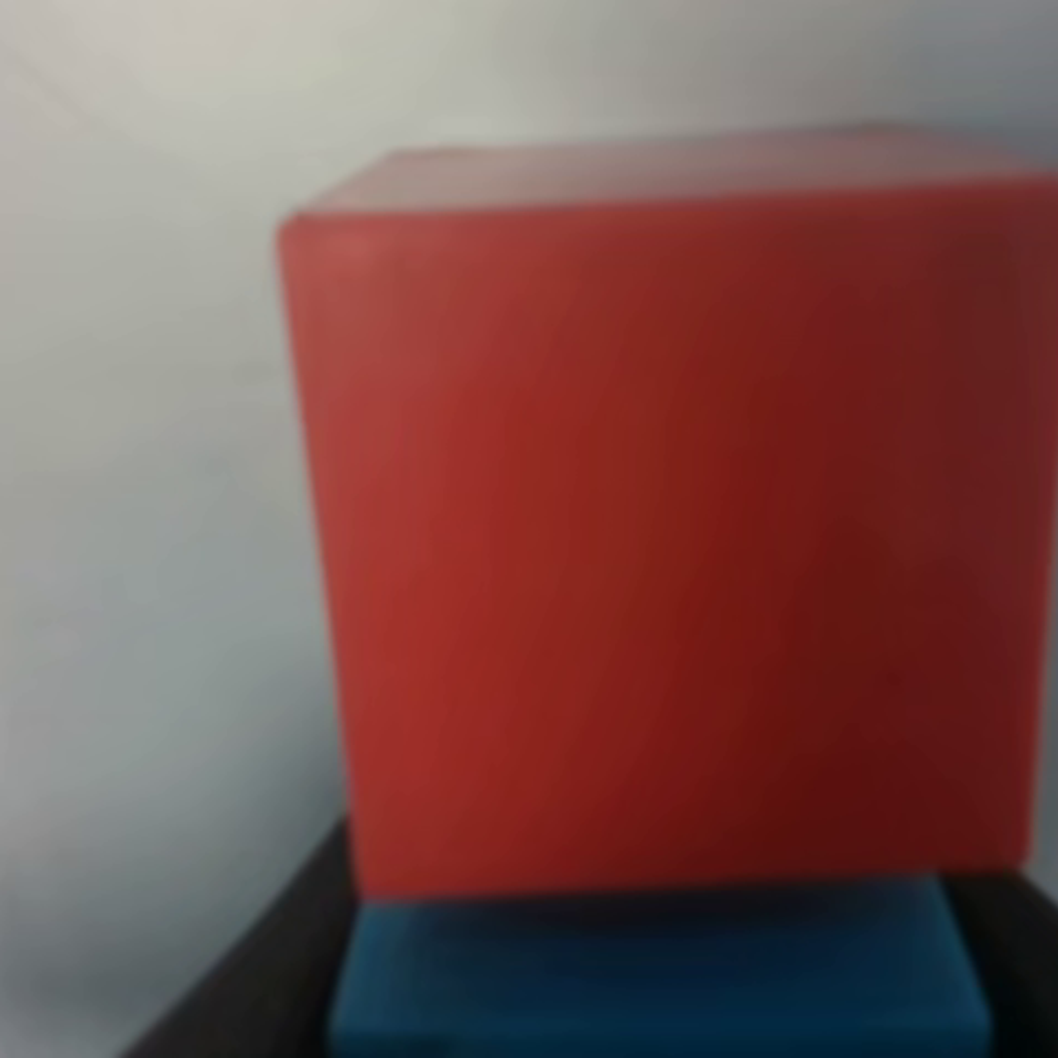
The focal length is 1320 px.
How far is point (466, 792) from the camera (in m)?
0.08
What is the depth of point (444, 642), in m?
0.07
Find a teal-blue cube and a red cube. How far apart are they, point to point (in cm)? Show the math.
Teal-blue cube: at (657, 970), depth ≈ 8.8 cm
Red cube: at (679, 532), depth ≈ 7.4 cm
Difference across the image ≈ 2.9 cm
Depth difference = 8.8 − 7.4 = 1.4 cm
Straight-line distance = √(difference across the image² + depth difference²) = √(2.9² + 1.4²) = 3.2 cm
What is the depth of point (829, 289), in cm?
6.9
